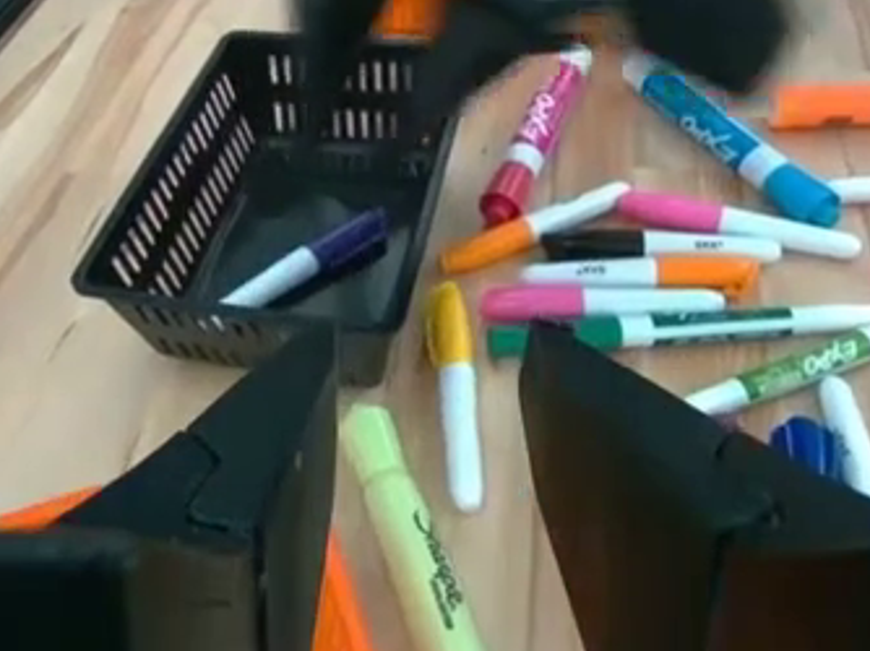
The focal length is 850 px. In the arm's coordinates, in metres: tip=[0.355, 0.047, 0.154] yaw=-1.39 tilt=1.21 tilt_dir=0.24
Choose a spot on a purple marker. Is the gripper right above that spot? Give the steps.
Purple marker: at (313, 253)
Spot straight below the gripper: below the picture
Offset right in the picture ≈ -0.048 m
Offset up in the picture ≈ 0.165 m
Picture right, in the arm's axes = (cos(yaw), sin(yaw)) = (cos(-1.39), sin(-1.39)) = (0.180, -0.984)
Picture up, in the arm's axes = (-sin(yaw), cos(yaw)) = (0.984, 0.180)
Move = offset right * picture right + offset up * picture up = -0.048 * (0.180, -0.984) + 0.165 * (0.984, 0.180) = (0.154, 0.077) m
Target = tip + move = (0.355, 0.047) + (0.154, 0.077) = (0.509, 0.124) m
Distance to move = sqrt(0.154^2 + 0.077^2) = 0.172 m
Lined up (within 0.02 m)? 0.172 >= 0.02, so no
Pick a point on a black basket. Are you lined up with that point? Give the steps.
Black basket: at (277, 212)
Spot straight below the gripper: below the picture
Offset right in the picture ≈ -0.067 m
Offset up in the picture ≈ 0.203 m
Picture right, in the arm's axes = (cos(yaw), sin(yaw)) = (cos(-1.39), sin(-1.39)) = (0.180, -0.984)
Picture up, in the arm's axes = (-sin(yaw), cos(yaw)) = (0.984, 0.180)
Move = offset right * picture right + offset up * picture up = -0.067 * (0.180, -0.984) + 0.203 * (0.984, 0.180) = (0.188, 0.102) m
Target = tip + move = (0.355, 0.047) + (0.188, 0.102) = (0.543, 0.149) m
Distance to move = sqrt(0.188^2 + 0.102^2) = 0.214 m
Lined up (within 0.02 m)? 0.214 >= 0.02, so no
